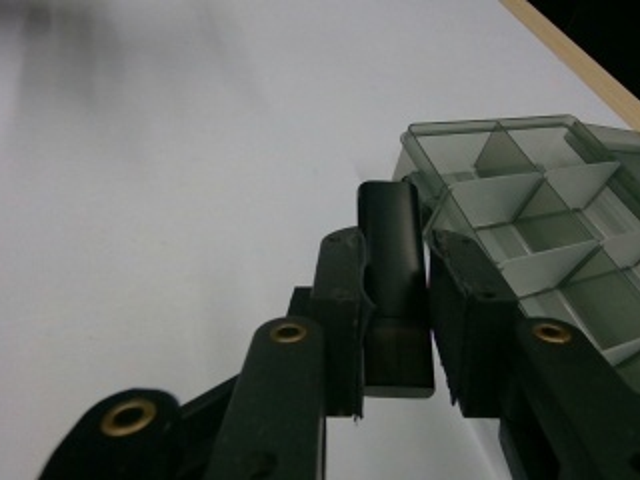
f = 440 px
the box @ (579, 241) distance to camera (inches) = 8.3
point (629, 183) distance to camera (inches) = 9.6
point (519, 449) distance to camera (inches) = 2.5
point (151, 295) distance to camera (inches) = 7.9
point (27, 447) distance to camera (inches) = 6.2
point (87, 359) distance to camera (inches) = 7.1
